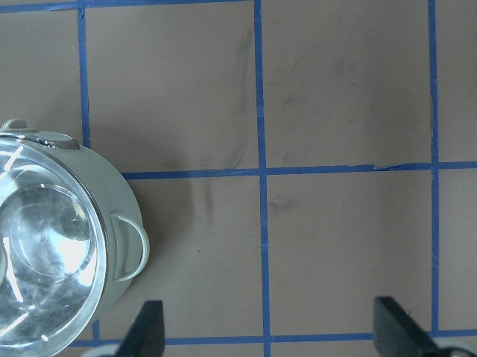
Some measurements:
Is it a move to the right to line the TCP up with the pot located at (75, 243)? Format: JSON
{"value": false}
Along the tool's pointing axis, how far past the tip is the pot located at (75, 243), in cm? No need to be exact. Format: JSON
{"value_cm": 26}
